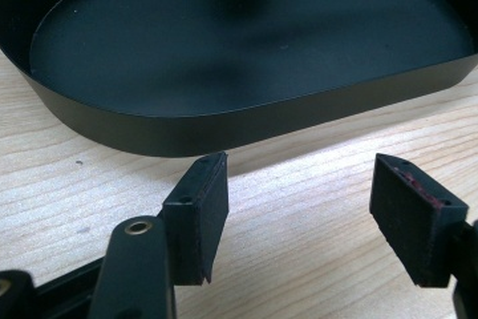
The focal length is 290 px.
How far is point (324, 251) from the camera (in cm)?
12.1
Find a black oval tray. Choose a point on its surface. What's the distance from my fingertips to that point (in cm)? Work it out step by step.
Where the fingertips would meet: at (296, 178), depth ~ 11.4 cm
Black oval tray: at (175, 77), depth ~ 15.3 cm
Ahead = object depth - fingertip depth = 15.3 - 11.4 = 3.9 cm
Right of the fingertips ~ -6.1 cm
Down from the fingertips ~ -5.1 cm
Distance = sqrt(ahead**2 + right**2 + down**2) = sqrt(3.9**2 + (-6.1)**2 + (-5.1)**2) = 8.9 cm
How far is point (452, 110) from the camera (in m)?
0.18
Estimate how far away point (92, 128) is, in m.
0.12
